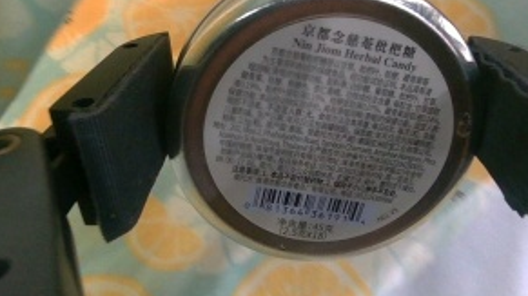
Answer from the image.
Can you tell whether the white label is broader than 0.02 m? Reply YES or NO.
YES.
